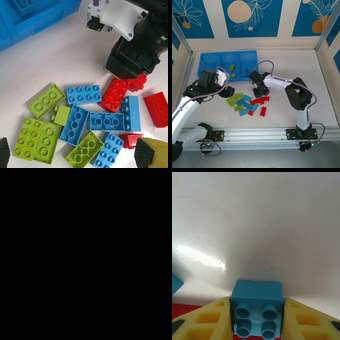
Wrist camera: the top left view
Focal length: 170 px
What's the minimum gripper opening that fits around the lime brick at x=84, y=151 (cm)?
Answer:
My estimate is 3.1 centimetres.
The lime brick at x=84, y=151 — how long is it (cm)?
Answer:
6.3 centimetres, roughly.
